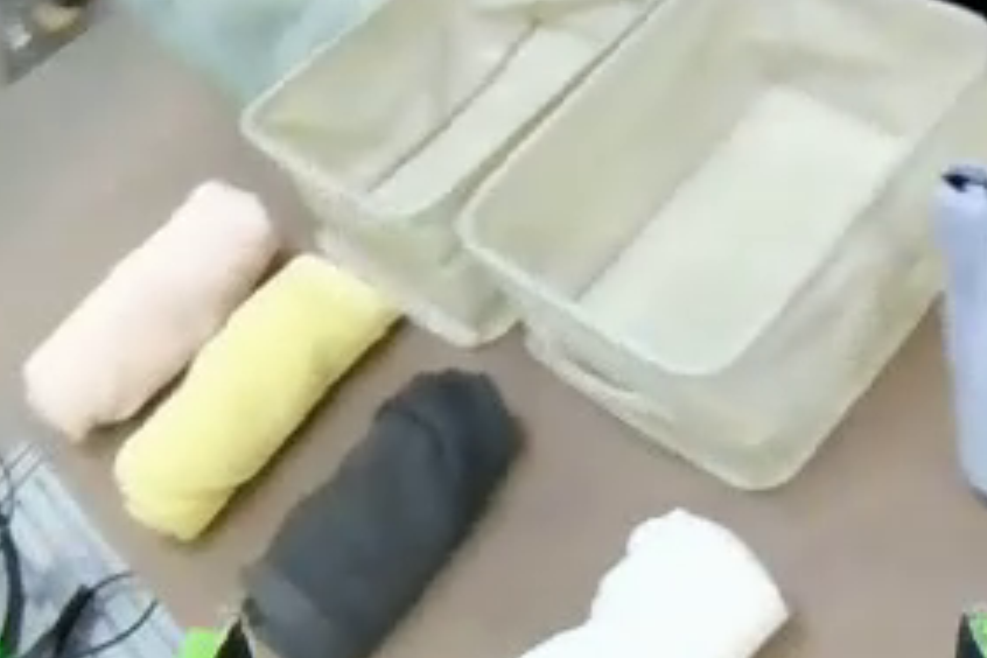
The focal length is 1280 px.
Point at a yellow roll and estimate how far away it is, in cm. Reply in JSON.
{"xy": [313, 320], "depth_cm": 85.5}
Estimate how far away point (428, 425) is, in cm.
75.1
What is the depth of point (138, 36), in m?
3.103
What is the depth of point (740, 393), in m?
0.655
